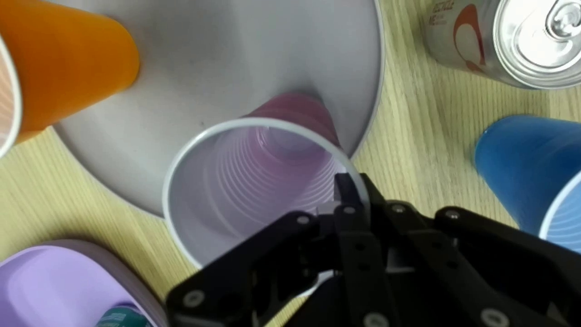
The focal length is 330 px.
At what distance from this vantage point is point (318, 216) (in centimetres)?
13.1

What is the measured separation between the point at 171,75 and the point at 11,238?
0.25 meters

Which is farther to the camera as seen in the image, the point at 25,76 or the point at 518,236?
the point at 25,76

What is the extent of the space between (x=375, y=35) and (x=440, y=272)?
18.4 cm

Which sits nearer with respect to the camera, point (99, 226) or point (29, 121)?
point (29, 121)

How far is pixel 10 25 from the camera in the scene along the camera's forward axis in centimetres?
13.9

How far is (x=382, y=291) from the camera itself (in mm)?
79

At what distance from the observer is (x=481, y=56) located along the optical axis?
0.15m

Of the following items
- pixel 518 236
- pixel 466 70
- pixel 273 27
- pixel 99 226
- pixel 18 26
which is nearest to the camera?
pixel 518 236

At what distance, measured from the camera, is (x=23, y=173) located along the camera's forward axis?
305 mm

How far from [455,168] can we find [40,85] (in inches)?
10.57

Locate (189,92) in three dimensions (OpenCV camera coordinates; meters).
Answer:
(-0.081, -0.056, 0.260)

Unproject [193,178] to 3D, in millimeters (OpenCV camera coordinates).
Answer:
(-51, 8, 171)

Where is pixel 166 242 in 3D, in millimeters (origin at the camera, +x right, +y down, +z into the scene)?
(-119, 75, 315)

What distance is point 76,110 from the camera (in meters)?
0.20

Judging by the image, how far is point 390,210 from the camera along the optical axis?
130mm

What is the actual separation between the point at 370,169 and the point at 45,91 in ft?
0.70

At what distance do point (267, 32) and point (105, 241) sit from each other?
250 mm

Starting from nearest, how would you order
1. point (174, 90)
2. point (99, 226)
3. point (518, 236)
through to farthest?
point (518, 236) → point (174, 90) → point (99, 226)

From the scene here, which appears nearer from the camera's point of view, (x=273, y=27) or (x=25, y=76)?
(x=25, y=76)

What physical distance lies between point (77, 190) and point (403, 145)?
290 millimetres

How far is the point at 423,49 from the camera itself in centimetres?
23.3

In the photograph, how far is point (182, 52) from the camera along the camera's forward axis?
250mm
